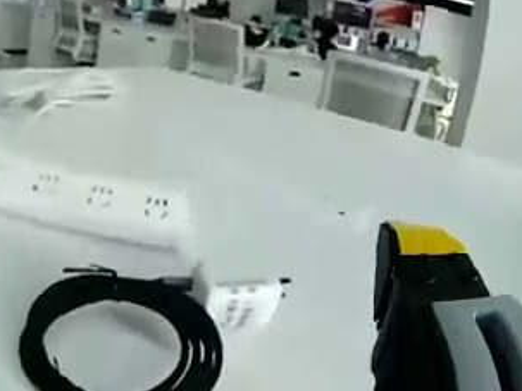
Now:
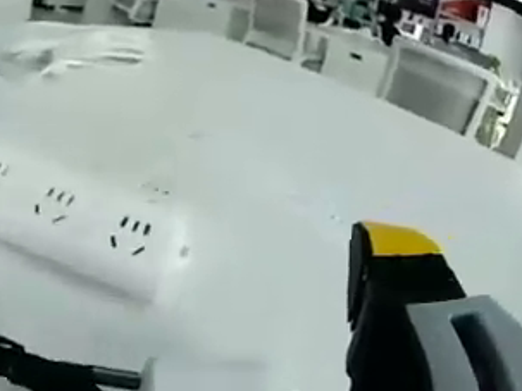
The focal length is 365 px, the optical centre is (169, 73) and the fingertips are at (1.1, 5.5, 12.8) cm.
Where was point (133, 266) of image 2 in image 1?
[160, 229]
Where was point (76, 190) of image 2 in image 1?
[110, 187]
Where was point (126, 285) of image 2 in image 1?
[156, 242]
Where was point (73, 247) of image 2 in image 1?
[114, 224]
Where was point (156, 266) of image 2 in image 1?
[177, 226]
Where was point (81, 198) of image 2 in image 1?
[118, 191]
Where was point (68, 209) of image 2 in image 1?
[110, 197]
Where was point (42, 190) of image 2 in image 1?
[87, 189]
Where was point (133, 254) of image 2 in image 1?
[160, 218]
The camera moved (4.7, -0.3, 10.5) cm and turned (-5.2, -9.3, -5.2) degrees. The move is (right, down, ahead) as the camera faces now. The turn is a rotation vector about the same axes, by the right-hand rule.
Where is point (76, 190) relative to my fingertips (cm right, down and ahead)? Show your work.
Match in image 1: (110, 187)
Lens distortion: small
Corrected for the turn = (110, 187) rotated by (5.2, 9.3, 5.2) degrees = (162, 147)
Shift in x = 162 - 76 = 86 px
Pixels from centre = 162 - 169 = -7 px
Depth = (focal length * move right - pixels from centre * move ahead) / shift = (365 * 4.7 - (-7) * 10.5) / 86 = (1715.5 - (-73.5)) / 86 = 1789 / 86 = 20.8 cm
Right of the camera: about -5.6 cm
Down from the camera: about 7.1 cm
Offset = (right, down, depth) - fingertips = (-5.6, 7.1, 20.8) - (1.1, 5.5, 12.8) = (-6.7, 1.6, 8.0) cm
Between the fingers? no
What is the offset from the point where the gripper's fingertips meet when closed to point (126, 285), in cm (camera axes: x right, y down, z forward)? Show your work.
Match in image 1: (156, 242)
Lens distortion: too large to triangulate
Estimated depth: about 16.6 cm
Right of the camera: about -2.2 cm
Down from the camera: about 11.0 cm
Offset = (right, down, depth) - fingertips = (-2.2, 11.0, 16.6) - (1.1, 5.5, 12.8) = (-3.3, 5.5, 3.8) cm
Between the fingers? no
